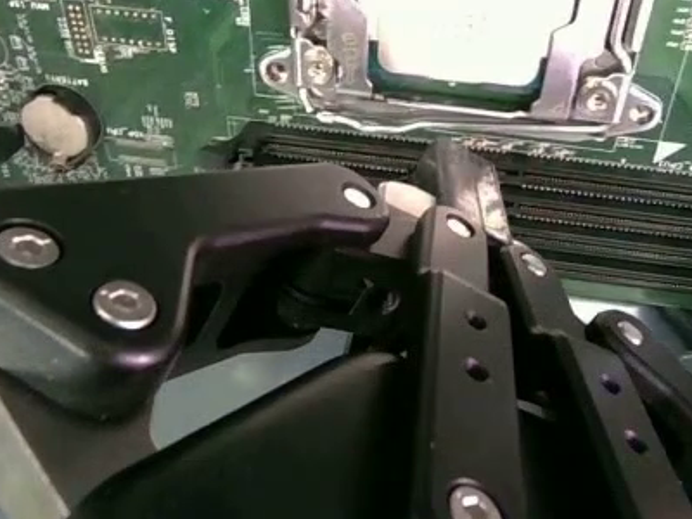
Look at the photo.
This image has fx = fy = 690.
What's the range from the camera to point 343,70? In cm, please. 16.9 centimeters
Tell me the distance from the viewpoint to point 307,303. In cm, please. 10.9 centimeters
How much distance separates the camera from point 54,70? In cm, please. 19.7 centimeters
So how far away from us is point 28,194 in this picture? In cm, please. 8.2 centimeters
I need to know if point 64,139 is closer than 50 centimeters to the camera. yes
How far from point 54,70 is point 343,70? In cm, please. 8.7 centimeters
